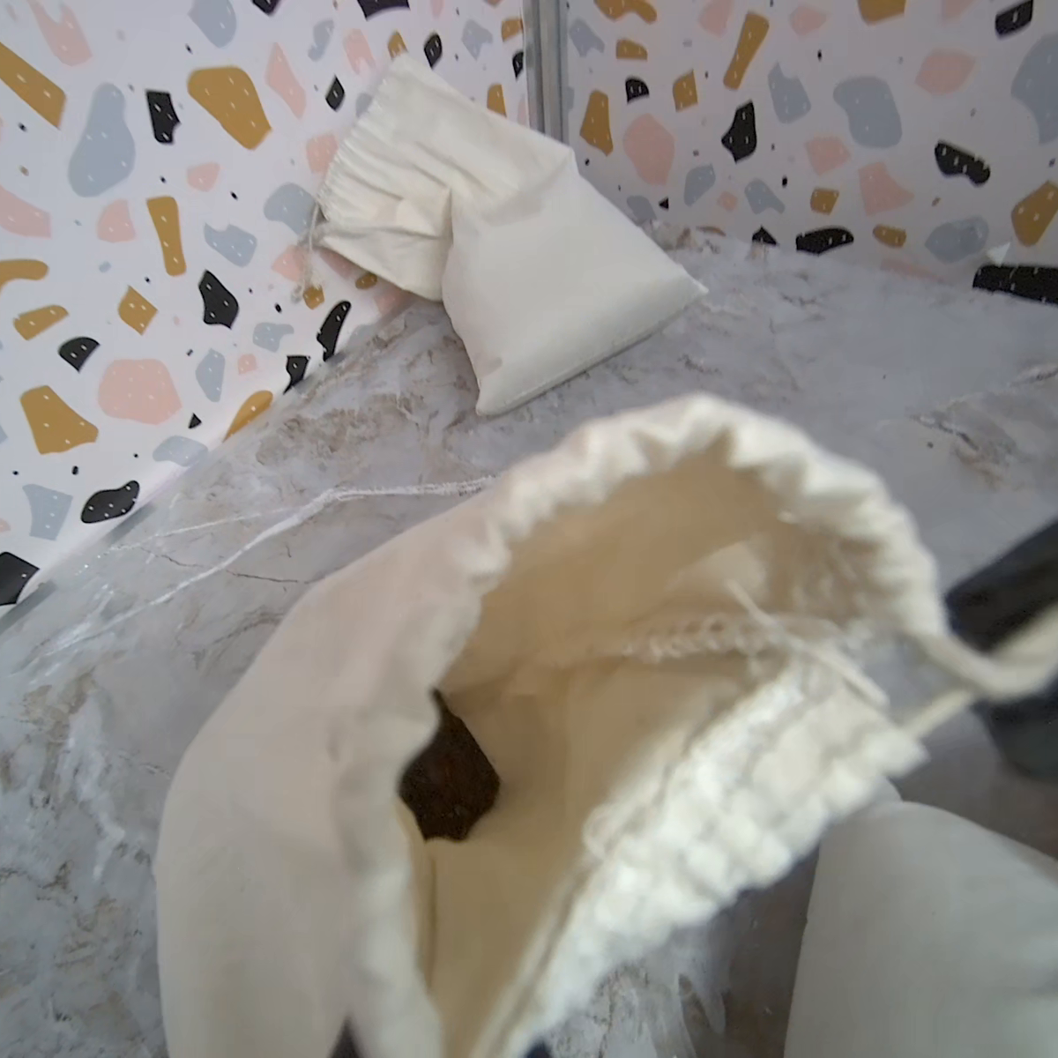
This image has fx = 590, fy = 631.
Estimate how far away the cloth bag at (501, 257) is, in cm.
47.2
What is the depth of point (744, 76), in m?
0.494
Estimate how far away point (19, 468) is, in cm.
42.4
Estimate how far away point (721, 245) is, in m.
0.526
